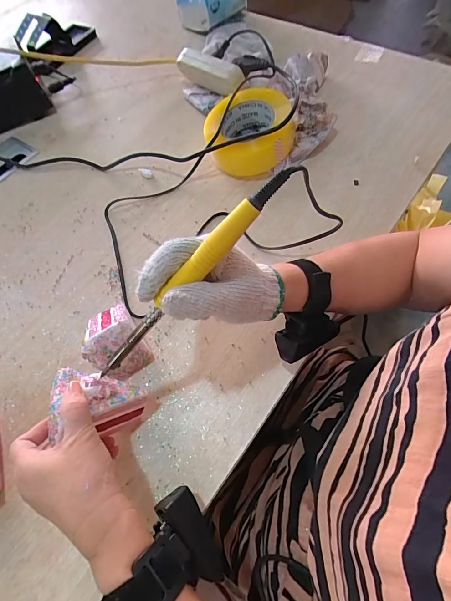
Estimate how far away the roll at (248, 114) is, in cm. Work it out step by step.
Edge pixels: (203, 132), (295, 132)
Physical size ~ 14.6 cm
Apparent size = 295 - 203 = 92 px
Focal length ~ 350 px
Distance = focal length * physical size / apparent size = 350 * 14.6 / 92 = 55.5 cm
